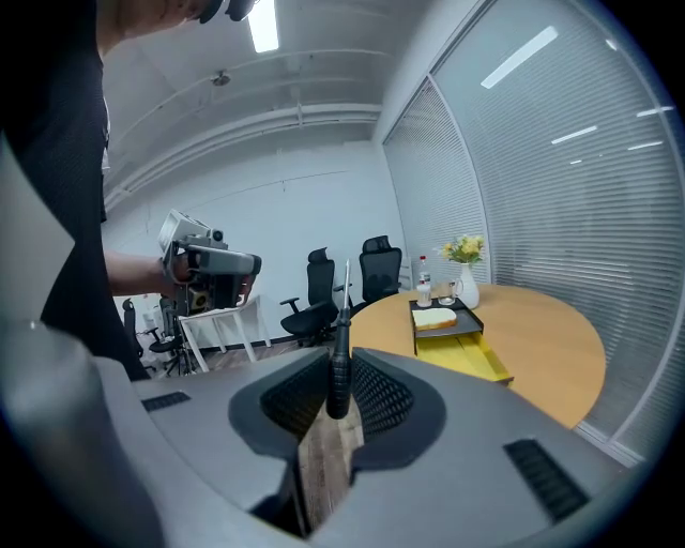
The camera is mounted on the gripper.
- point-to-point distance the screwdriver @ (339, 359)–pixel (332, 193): 2.17 metres
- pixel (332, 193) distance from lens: 1.99 metres
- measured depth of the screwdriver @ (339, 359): 0.10 metres
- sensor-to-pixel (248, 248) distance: 1.92 metres
